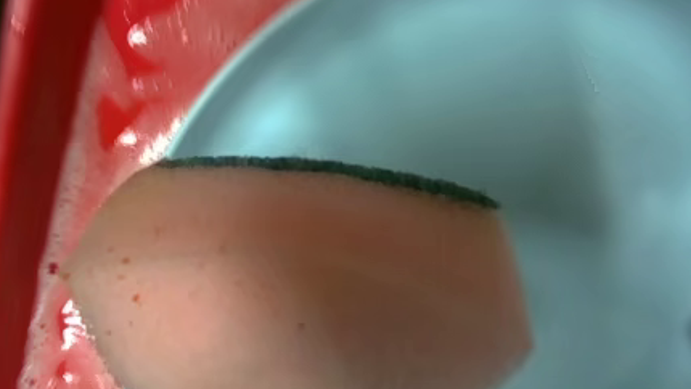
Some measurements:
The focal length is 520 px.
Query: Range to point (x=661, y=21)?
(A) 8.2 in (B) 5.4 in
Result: (B) 5.4 in
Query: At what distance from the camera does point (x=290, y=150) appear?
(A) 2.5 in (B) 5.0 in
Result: (B) 5.0 in
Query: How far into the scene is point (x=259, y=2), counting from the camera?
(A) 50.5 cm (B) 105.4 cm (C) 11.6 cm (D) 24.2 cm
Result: (C) 11.6 cm
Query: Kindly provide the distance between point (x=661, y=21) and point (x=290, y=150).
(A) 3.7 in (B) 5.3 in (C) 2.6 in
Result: (A) 3.7 in
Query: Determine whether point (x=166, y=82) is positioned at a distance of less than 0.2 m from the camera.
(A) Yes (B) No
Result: (A) Yes
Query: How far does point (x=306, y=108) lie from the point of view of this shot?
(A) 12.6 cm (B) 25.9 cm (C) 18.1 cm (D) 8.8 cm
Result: (A) 12.6 cm
